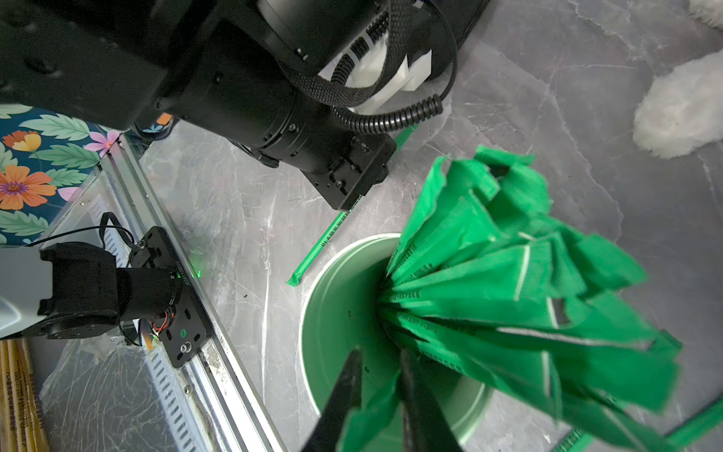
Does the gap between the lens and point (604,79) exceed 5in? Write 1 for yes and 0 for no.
1
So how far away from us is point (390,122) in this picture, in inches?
The camera is 5.7in from point (390,122).
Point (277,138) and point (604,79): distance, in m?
About 0.323m apart.
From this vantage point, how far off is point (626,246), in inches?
9.0in or so.
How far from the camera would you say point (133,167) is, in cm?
Roughly 46.7cm from the viewpoint.
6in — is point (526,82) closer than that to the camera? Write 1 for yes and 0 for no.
0
